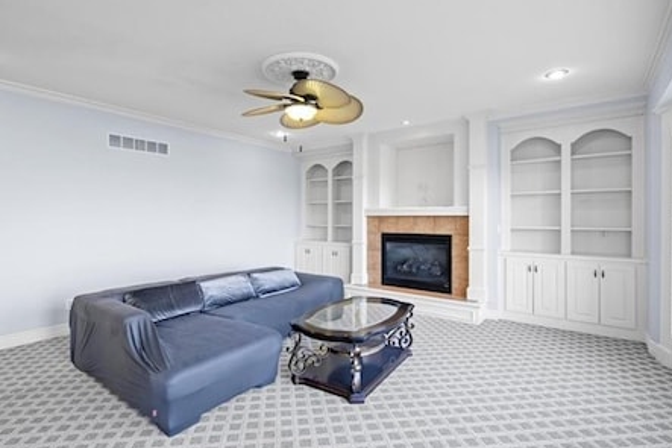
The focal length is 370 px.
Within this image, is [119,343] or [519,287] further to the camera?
[519,287]

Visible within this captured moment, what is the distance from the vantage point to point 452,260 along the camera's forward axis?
5214mm

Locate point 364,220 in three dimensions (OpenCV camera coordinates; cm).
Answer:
(43, -7, 594)

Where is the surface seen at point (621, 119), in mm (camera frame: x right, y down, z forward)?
(3108, -1163, 4234)

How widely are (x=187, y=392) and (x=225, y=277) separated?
68.4 inches

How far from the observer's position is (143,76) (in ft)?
10.9

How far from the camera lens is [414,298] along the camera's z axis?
5291 millimetres

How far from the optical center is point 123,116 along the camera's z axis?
4.38 m

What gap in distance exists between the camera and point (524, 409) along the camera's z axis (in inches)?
106

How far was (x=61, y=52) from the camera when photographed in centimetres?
281

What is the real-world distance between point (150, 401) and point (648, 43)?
4278 millimetres

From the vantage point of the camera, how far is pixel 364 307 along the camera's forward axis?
3.77 m

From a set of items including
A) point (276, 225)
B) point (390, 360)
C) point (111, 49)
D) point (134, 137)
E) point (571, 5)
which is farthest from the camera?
point (276, 225)

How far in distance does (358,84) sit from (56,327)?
160 inches

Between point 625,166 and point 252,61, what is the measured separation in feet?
14.0

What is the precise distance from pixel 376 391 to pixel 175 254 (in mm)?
3393

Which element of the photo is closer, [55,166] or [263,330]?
[263,330]

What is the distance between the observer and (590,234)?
4.69 meters

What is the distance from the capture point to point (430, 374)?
3224mm

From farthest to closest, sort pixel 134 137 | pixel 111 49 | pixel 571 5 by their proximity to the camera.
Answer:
pixel 134 137 → pixel 111 49 → pixel 571 5

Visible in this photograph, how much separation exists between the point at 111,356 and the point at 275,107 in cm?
220

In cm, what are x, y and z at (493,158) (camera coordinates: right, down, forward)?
(201, -86, 490)

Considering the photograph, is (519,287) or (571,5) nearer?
(571,5)
